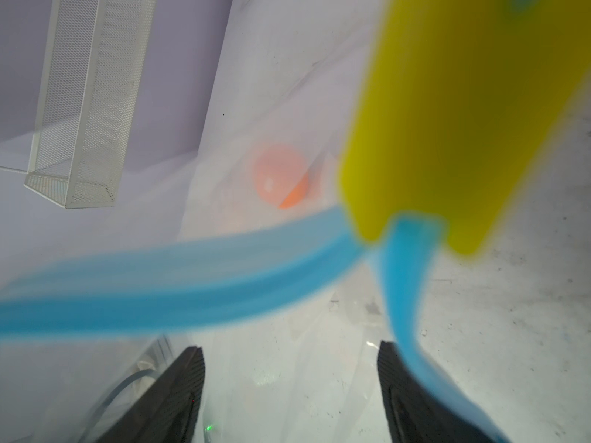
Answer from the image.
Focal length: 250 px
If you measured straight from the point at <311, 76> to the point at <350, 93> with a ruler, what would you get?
~6.6 centimeters
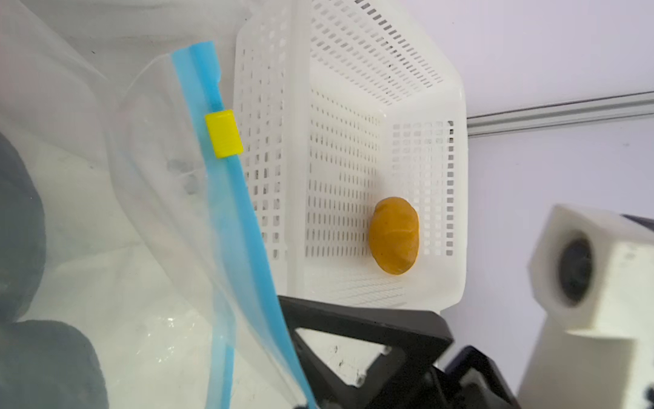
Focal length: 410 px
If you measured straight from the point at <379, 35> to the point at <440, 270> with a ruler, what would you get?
~28.0 centimeters
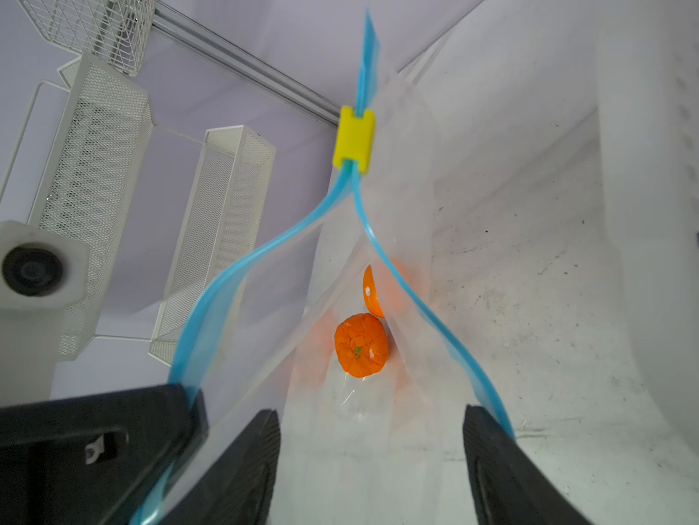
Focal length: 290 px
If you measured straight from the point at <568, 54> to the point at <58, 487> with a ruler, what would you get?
~36.5 centimeters
